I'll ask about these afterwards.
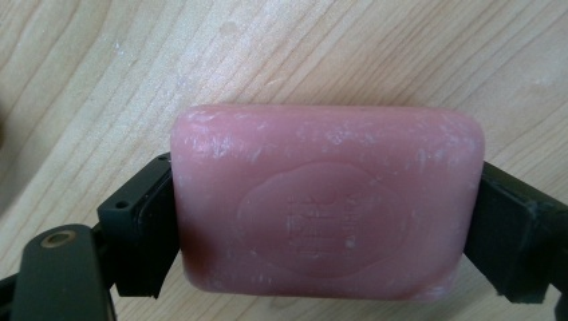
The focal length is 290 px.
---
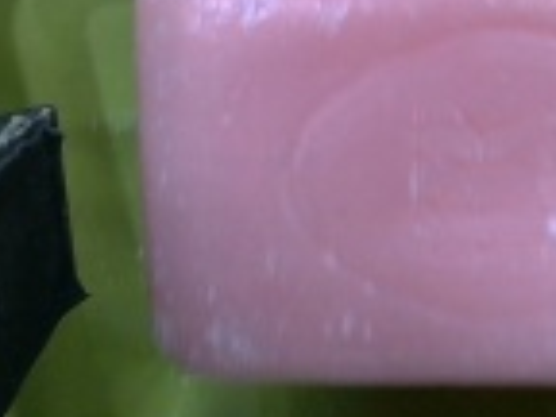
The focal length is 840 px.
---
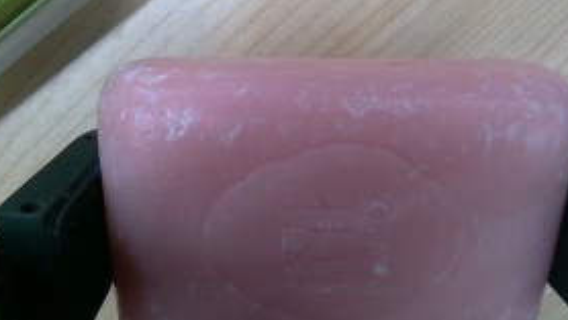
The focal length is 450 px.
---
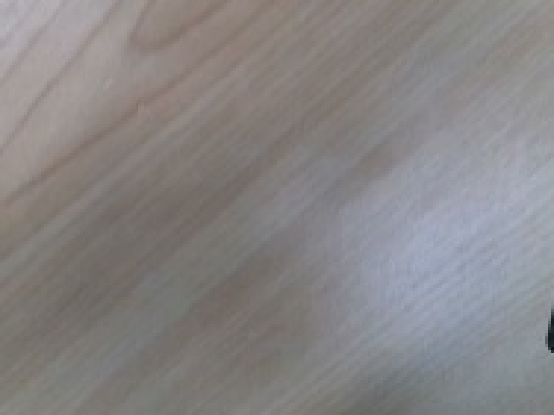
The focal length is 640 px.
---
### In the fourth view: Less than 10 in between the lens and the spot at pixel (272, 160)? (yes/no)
Yes.

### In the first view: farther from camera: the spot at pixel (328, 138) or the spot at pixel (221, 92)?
The more distant is the spot at pixel (221, 92).

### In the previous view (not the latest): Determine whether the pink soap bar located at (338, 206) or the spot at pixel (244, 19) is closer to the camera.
Looks like the pink soap bar located at (338, 206).

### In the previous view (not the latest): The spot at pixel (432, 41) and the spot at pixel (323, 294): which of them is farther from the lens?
The spot at pixel (432, 41) is farther.

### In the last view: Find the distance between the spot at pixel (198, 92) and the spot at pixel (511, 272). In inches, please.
I'd say 3.0 in.

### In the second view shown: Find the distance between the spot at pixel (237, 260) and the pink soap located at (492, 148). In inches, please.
approx 1.2 in

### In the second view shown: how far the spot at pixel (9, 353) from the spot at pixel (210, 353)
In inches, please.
It's about 0.9 in.

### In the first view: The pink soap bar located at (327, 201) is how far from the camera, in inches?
Estimated at 2.5 in.

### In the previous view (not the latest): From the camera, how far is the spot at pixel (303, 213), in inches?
The camera is 2.6 in from the spot at pixel (303, 213).

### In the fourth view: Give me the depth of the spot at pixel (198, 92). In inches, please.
Estimated at 4.9 in.

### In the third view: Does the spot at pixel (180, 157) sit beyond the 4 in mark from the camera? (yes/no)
No.

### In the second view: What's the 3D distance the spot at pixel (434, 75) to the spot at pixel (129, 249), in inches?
The distance is about 2.4 in.

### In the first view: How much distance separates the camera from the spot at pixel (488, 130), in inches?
I'd estimate 3.7 in.

